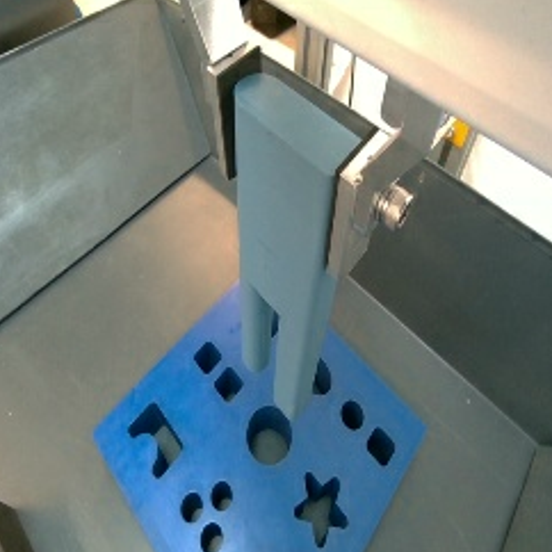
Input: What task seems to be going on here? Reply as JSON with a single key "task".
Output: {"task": "inserting a held pronged piece into matching holes in a board"}
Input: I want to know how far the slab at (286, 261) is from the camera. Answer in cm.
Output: 14.6 centimetres
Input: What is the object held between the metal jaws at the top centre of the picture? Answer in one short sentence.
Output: It is a blue-grey piece with a wide flat body and two prongs pointing down.
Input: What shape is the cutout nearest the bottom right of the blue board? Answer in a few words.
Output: A five-pointed star
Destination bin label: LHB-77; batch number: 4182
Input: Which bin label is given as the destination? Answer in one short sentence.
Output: The destination bin label is LHB-77.
